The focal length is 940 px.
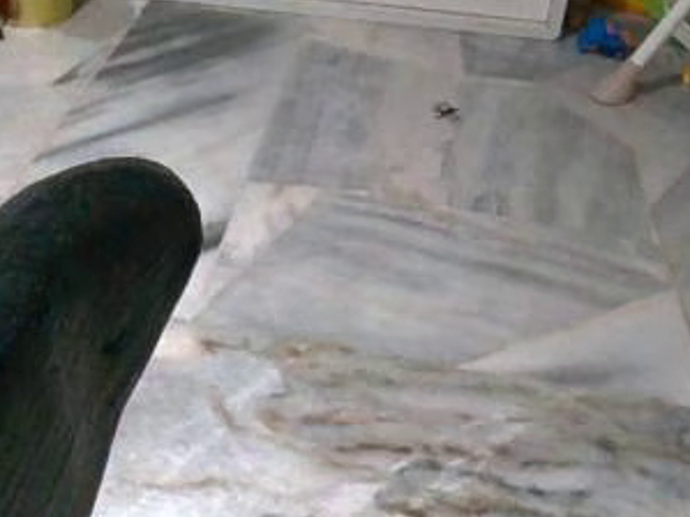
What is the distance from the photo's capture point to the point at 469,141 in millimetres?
1447

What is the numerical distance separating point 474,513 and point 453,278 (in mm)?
336

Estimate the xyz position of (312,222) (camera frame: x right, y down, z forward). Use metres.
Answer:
(-0.043, -0.050, 1.274)

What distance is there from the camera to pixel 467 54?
5.400ft

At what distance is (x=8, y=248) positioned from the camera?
7.6cm

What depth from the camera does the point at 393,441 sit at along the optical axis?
40.20 inches

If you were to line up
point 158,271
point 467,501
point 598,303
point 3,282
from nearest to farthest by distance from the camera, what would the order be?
point 3,282 < point 158,271 < point 467,501 < point 598,303

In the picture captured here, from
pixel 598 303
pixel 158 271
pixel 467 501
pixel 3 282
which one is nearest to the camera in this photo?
pixel 3 282

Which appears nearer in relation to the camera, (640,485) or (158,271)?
(158,271)

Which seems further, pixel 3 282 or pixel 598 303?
pixel 598 303

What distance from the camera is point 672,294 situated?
1221mm

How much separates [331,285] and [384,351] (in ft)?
0.407

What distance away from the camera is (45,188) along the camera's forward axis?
8.7 cm

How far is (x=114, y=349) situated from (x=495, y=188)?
1303mm

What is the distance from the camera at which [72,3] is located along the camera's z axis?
1.663 m

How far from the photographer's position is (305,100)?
149.8 centimetres

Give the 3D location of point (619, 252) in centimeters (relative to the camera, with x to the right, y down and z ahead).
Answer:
(37.6, -0.9, 127.6)

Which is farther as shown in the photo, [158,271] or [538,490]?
[538,490]

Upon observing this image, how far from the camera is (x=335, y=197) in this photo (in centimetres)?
132.0

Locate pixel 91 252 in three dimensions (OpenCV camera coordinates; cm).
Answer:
(-2.1, -0.1, 8.0)

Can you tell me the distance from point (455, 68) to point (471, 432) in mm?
769

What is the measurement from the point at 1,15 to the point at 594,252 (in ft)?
3.586

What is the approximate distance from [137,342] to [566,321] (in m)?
1.121
